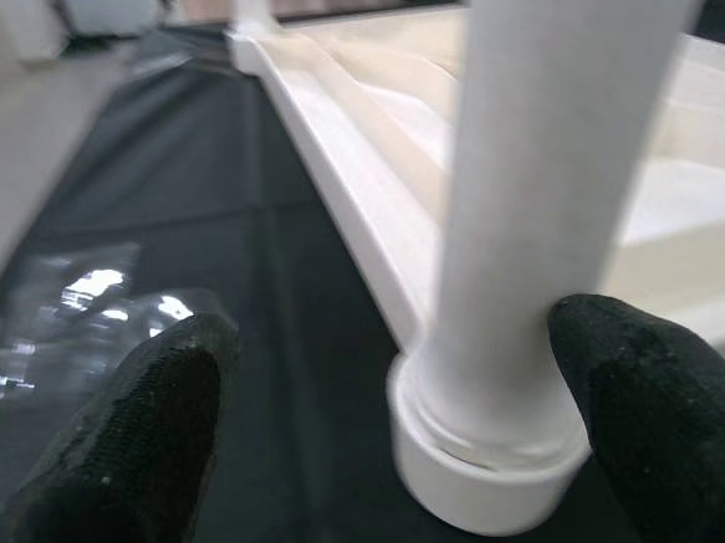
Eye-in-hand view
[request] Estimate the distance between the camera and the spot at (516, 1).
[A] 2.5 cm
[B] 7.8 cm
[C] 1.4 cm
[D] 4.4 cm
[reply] B
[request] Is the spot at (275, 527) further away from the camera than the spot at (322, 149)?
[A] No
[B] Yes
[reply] A
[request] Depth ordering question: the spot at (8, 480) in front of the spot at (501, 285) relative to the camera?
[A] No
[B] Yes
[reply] A
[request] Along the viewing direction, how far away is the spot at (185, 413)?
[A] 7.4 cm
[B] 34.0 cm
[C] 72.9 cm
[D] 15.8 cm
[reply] A
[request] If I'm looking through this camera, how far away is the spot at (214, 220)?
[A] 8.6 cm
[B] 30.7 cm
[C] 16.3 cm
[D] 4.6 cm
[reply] B
